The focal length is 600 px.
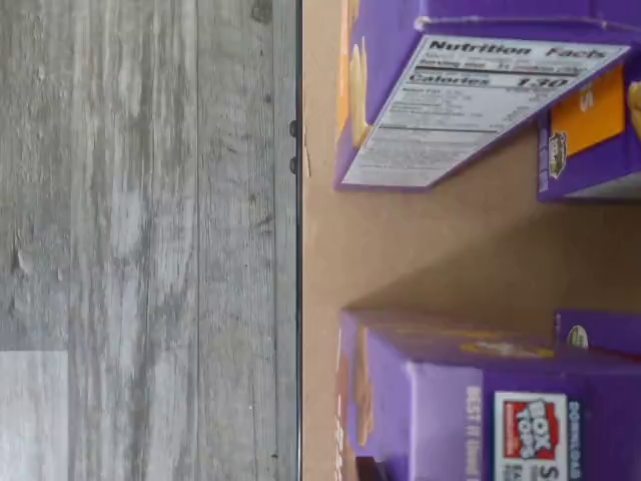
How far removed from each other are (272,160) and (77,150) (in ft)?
0.385

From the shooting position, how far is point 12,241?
362mm

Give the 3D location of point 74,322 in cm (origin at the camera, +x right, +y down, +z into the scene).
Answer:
(-15.2, 4.2, 36.2)

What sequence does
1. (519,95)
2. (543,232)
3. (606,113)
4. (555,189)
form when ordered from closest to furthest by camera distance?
1. (519,95)
2. (606,113)
3. (555,189)
4. (543,232)

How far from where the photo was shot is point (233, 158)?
37.4cm

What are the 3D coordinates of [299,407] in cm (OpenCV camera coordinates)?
(-1.5, 7.9, 30.8)

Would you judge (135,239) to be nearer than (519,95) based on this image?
No

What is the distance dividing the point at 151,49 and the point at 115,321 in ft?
0.548

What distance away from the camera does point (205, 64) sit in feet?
1.233

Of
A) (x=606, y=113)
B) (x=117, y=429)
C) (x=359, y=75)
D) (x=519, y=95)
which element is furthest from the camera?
(x=117, y=429)

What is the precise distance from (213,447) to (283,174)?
17.1 cm

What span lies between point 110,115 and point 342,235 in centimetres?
16.9

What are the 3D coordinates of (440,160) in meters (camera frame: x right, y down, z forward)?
(0.043, -0.035, 0.231)

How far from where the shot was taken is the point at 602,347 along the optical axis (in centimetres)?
26.3

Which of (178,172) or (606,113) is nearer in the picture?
(606,113)

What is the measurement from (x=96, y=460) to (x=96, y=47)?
248mm

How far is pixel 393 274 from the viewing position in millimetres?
310

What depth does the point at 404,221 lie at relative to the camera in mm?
311

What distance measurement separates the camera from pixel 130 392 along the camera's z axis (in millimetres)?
363

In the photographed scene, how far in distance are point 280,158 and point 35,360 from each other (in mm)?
189

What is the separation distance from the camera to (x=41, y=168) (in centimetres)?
36.5

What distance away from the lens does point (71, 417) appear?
14.15 inches
